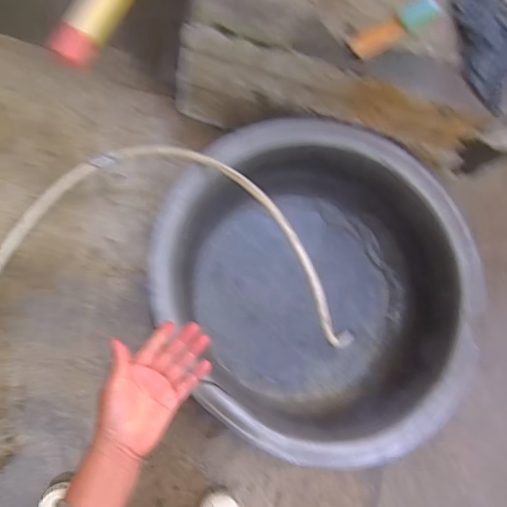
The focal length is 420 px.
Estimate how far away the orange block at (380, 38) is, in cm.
85.4
